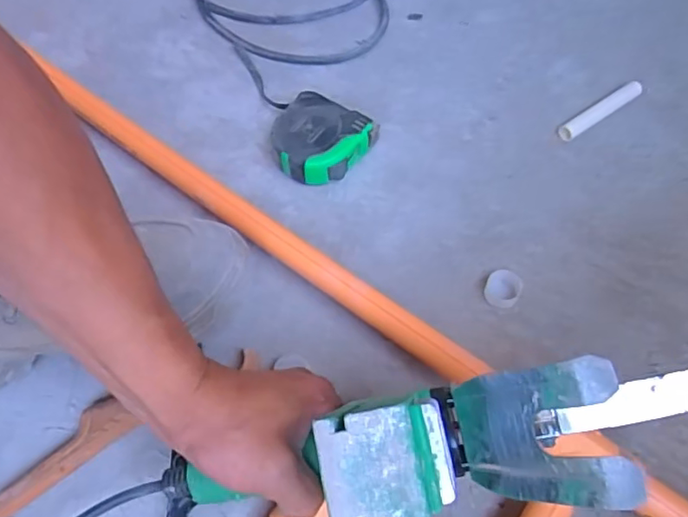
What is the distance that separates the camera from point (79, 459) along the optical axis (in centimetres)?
42.3

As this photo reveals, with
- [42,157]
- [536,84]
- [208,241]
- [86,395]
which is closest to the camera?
[42,157]

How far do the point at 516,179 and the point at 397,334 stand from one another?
198 mm

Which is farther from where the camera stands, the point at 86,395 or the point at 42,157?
the point at 86,395

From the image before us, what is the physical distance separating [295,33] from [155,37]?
157 mm

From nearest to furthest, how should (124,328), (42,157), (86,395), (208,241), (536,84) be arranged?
(42,157) < (124,328) < (208,241) < (86,395) < (536,84)

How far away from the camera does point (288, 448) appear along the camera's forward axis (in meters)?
0.314

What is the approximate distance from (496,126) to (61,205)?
1.377 feet

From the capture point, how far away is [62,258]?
0.273 m

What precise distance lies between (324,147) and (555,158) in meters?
0.217

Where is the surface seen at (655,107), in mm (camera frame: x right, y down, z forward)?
(302, -146, 563)

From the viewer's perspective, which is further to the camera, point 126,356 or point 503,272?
point 503,272

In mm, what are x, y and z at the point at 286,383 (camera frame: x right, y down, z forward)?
(-35, 75, 349)

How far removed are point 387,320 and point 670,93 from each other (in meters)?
0.378

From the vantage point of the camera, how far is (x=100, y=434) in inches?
16.64

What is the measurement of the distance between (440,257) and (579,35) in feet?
1.008

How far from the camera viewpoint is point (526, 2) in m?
0.634

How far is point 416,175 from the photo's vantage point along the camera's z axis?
1.761 feet

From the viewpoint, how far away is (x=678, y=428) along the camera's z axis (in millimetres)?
428

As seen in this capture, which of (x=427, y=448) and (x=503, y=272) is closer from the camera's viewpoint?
(x=427, y=448)

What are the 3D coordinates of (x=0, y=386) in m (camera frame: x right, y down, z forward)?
(-0.271, 0.101, 0.459)

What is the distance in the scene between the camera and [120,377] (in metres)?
0.308

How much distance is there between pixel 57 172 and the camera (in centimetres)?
26.3
